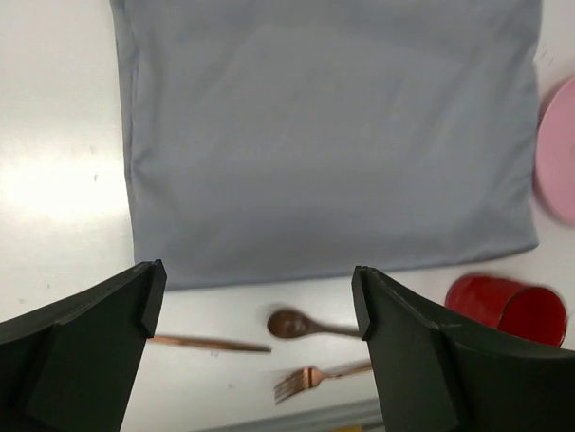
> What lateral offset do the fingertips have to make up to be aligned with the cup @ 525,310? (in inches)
right: 11.6 in
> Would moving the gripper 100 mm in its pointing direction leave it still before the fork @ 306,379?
no
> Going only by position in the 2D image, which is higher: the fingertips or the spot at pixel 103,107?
the spot at pixel 103,107
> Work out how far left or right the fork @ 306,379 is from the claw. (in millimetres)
right: 44 mm
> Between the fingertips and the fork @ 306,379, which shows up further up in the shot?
the fingertips
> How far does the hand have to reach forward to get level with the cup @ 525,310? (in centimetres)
about 11.9 cm
